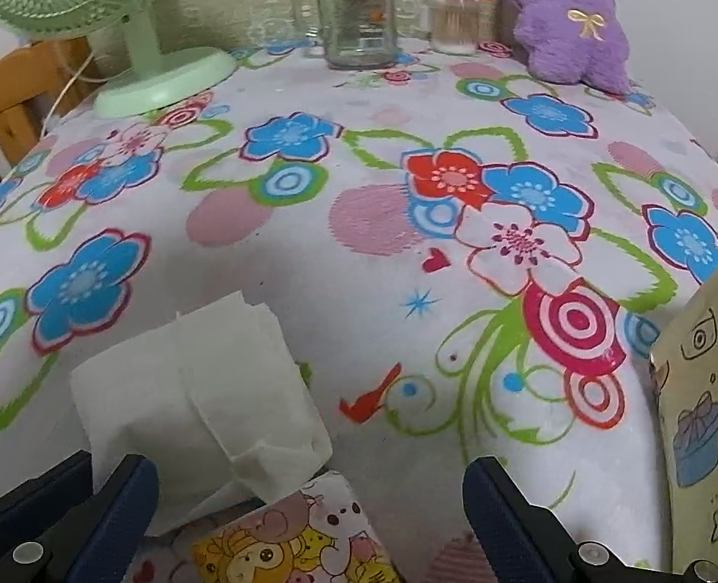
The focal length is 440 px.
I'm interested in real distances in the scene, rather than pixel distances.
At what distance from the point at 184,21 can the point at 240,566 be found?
613 millimetres

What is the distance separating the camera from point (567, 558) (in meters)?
0.070

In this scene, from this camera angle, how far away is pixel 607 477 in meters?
0.136

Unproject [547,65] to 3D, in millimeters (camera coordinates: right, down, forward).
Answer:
(196, -233, 382)

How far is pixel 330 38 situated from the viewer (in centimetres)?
39.1

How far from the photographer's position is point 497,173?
0.876 ft

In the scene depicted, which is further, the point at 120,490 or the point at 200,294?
the point at 200,294

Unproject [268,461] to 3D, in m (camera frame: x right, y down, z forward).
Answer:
(-0.027, 0.051, 0.124)

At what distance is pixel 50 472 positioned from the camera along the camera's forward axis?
0.355 feet

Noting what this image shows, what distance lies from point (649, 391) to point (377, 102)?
0.294 m

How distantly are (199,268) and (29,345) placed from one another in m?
0.105

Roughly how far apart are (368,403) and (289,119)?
0.252 meters

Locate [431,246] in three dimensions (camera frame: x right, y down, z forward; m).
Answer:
(0.037, -0.023, 0.221)

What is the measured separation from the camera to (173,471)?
0.403 ft

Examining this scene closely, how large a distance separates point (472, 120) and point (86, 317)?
29.8cm

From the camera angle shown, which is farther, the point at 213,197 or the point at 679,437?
the point at 213,197

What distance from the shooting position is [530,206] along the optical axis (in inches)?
9.54

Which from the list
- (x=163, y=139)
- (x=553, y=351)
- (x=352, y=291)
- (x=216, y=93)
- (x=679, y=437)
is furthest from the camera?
(x=216, y=93)

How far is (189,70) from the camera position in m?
0.410

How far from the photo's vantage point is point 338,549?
0.102 m

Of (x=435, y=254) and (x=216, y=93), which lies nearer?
(x=435, y=254)

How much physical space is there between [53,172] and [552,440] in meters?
0.429

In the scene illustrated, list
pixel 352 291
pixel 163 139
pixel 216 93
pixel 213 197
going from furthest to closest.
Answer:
pixel 216 93 → pixel 163 139 → pixel 213 197 → pixel 352 291
